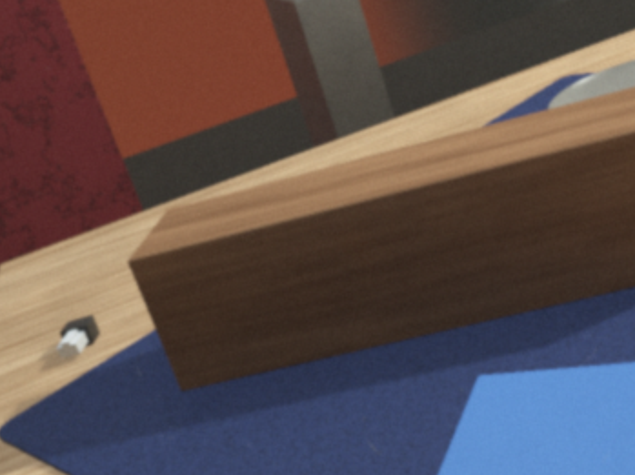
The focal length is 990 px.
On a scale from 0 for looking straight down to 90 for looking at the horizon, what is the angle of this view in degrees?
approximately 71 deg
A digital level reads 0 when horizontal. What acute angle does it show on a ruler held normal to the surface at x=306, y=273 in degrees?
approximately 0 deg
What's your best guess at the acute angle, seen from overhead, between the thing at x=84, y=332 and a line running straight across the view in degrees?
approximately 85 deg
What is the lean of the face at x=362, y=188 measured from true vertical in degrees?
approximately 90 deg
